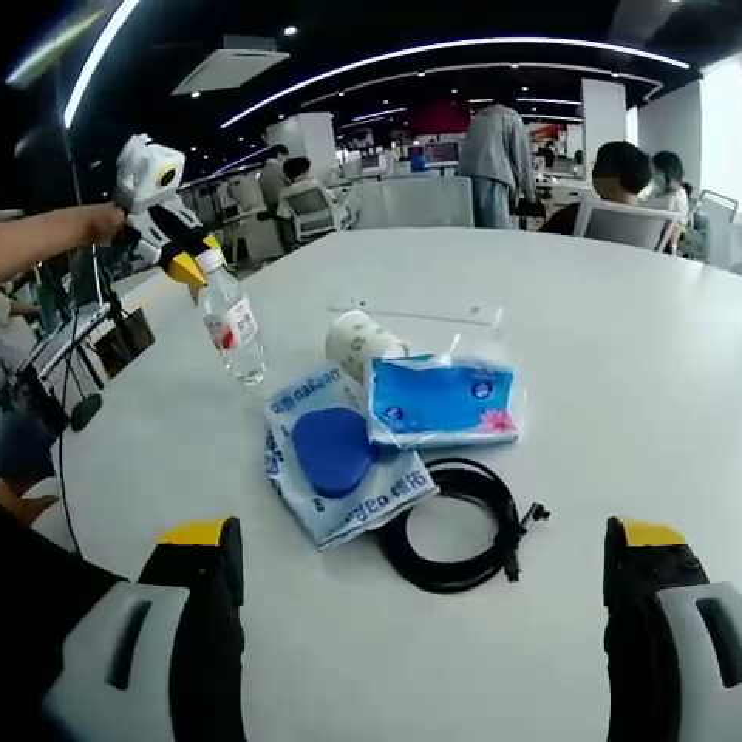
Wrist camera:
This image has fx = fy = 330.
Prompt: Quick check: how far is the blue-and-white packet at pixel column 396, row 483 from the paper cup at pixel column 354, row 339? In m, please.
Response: 0.185 m

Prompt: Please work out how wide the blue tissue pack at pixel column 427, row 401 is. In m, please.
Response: 0.083 m

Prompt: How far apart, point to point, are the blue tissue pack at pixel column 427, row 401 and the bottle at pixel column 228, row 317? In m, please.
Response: 0.241 m

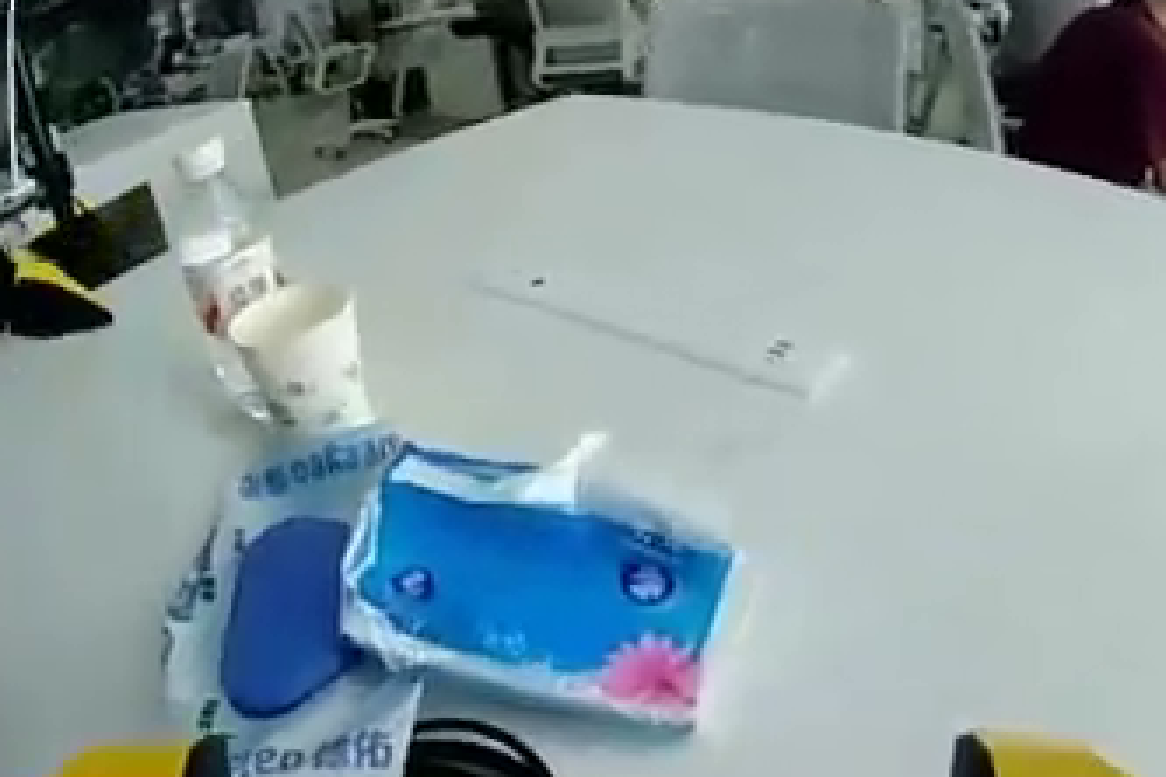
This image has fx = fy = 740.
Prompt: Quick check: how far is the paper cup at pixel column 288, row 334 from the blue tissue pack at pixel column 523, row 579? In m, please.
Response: 0.223 m

